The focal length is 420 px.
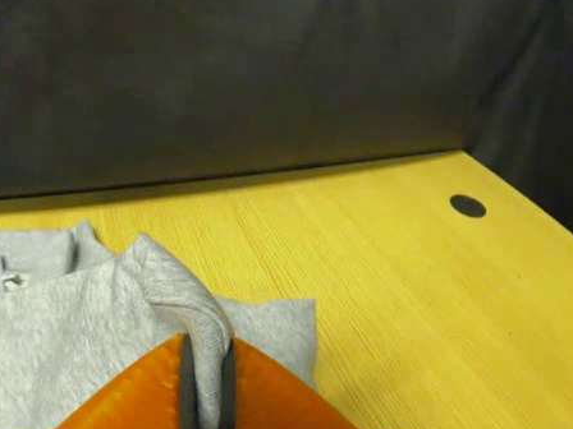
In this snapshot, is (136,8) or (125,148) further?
(125,148)

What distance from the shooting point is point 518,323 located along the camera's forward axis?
0.37 metres

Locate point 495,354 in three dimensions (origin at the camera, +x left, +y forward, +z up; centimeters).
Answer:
(-20.2, 33.2, -15.2)

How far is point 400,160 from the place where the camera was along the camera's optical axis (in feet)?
1.95

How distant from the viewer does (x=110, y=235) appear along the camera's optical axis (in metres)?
0.37

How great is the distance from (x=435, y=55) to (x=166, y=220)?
0.41 m

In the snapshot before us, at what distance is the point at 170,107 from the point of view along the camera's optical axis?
37.2cm

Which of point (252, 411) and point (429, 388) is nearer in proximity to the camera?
point (252, 411)

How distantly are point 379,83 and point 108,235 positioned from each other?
36.1 cm

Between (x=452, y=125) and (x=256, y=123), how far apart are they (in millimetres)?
334

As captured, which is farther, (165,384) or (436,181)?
(436,181)

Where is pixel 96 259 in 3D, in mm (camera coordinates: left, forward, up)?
(162, 326, -48)

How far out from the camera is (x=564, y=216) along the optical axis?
0.61 meters

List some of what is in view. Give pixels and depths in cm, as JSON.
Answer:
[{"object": "yellow wooden table", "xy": [461, 319], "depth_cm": 36.3}]

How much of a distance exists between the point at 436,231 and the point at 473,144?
10.60 inches

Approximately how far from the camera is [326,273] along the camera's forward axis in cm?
38.4

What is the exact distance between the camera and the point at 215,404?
0.335ft

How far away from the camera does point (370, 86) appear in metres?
0.46
